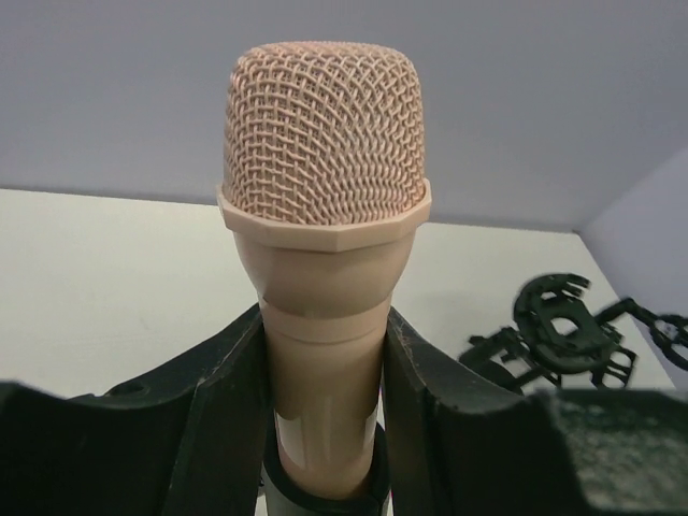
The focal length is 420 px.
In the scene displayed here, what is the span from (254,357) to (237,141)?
0.051 m

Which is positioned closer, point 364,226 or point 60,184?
point 364,226

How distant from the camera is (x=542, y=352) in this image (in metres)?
0.420

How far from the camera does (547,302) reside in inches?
18.86

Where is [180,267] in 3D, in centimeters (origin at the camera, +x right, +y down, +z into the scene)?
(-21.2, 0.6, 55.3)

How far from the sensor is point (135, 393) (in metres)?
0.070

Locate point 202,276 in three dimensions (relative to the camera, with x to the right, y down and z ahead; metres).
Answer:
(-0.184, 0.019, 0.557)

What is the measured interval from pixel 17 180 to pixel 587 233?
1.097 m

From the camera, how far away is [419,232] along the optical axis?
767 mm

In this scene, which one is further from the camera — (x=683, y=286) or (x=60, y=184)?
(x=683, y=286)

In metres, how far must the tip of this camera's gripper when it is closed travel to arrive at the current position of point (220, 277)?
0.446

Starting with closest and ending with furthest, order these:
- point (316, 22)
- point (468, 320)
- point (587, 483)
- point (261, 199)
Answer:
point (587, 483)
point (261, 199)
point (316, 22)
point (468, 320)

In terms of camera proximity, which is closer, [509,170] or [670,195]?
[509,170]

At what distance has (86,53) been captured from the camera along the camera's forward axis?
16.23 inches

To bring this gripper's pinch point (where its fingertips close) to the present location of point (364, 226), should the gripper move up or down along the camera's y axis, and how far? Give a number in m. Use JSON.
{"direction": "up", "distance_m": 0.025}

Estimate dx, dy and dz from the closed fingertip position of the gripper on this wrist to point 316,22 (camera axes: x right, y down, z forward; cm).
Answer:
(-2.1, -26.9, 28.9)

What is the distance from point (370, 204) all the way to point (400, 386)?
0.036 metres

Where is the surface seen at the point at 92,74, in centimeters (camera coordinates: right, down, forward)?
(-25.7, -19.4, 43.1)

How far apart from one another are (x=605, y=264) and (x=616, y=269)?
0.026m

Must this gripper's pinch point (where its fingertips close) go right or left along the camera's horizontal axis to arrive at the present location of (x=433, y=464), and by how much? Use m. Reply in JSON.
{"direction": "right", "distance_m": 0.017}

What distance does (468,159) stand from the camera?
68.7 centimetres

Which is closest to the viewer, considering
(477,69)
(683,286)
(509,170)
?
(477,69)

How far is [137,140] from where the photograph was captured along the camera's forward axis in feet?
1.679

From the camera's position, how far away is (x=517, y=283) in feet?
2.591

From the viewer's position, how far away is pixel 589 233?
3.248 feet

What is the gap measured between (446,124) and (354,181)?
574mm

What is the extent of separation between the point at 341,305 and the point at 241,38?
0.429 m
